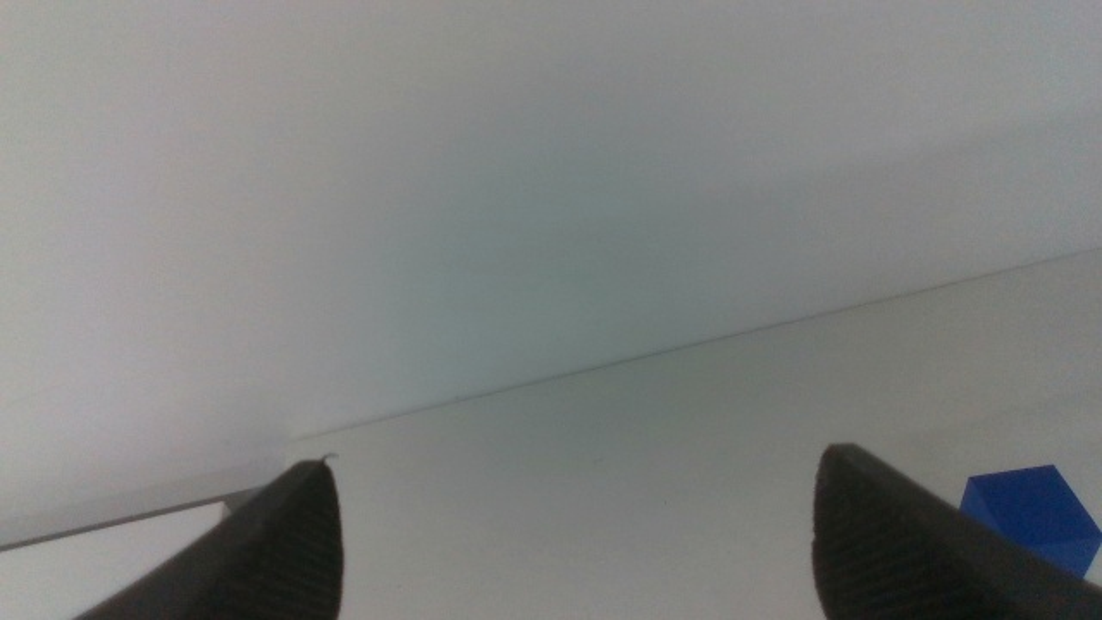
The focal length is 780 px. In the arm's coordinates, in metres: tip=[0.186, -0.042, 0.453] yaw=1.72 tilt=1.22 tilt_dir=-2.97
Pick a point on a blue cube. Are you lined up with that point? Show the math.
Blue cube: pixel (1023, 502)
Where the gripper would land if lowered vertically: below the image
Gap right in the image ≈ 0.231 m
Gap up in the image ≈ 0.188 m
Image right, in the arm's axes = (cos(yaw), sin(yaw)) = (cos(1.72), sin(1.72)) = (-0.149, 0.989)
Image up, in the arm's axes = (-sin(yaw), cos(yaw)) = (-0.989, -0.149)
Move = gap right × image right + gap up × image up = 0.231 × (-0.149, 0.989) + 0.188 × (-0.989, -0.149) = (-0.220, 0.200) m
Target = tip + move = (0.186, -0.042) + (-0.220, 0.200) = (-0.034, 0.158) m
Distance to move = √((-0.220)² + 0.200²) = 0.297 m
Lined up (within 0.02 m)? 0.297 ≥ 0.02, so no
